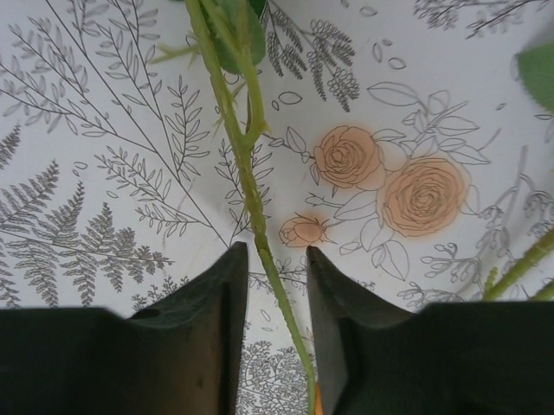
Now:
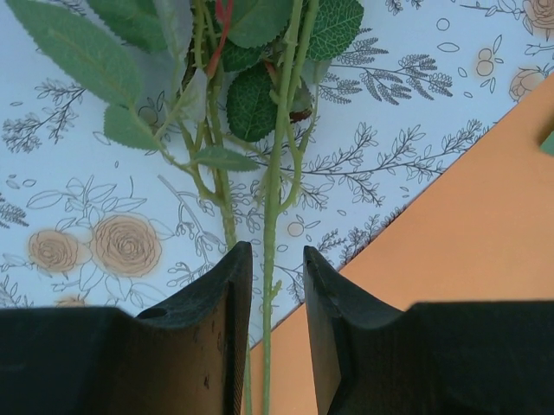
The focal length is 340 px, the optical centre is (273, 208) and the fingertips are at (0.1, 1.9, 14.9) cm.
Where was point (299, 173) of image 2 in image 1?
out of view
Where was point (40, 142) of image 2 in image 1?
[454, 24]
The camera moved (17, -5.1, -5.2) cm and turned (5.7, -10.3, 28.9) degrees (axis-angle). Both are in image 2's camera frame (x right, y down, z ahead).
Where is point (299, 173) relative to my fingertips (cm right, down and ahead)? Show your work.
Match in image 1: out of view, so can't triangulate
Estimated depth ≈ 17.8 cm
Right of the camera = (x - centre x) × depth / focal length = (299 - 273) × 17.8 / 340 = 1.4 cm
Down from the camera = (y - centre y) × depth / focal length = (173 - 208) × 17.8 / 340 = -1.8 cm
From the fingertips = (right, down, depth) - fingertips = (1.4, -1.8, 17.8) - (0.1, 1.9, 14.9) = (1.3, -3.7, 2.9) cm
Between the fingers? no
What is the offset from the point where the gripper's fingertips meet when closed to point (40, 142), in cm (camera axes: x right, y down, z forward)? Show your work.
Match in image 1: (454, 24)
Lens distortion: small
Without the rotation = (454, 24) rotated by (-5.7, 10.3, -28.9) degrees = (412, -29)
Disparity in x = 412 - 40 = 372 px
Pixels from centre = 412 - 273 = 139 px
Depth = (focal length × move right - pixels from centre × move ahead) / disparity = (340 × 17 - 139 × (-5.2)) / 372 = (5780 - (-722.8)) / 372 = 6502.8 / 372 = 17.5 cm
Right of the camera ≈ -12.2 cm
Down from the camera ≈ -3.4 cm
From the fingertips = (right, down, depth) - fingertips = (-12.2, -3.4, 17.5) - (0.1, 1.9, 14.9) = (-12.3, -5.3, 2.6) cm
Between the fingers? no
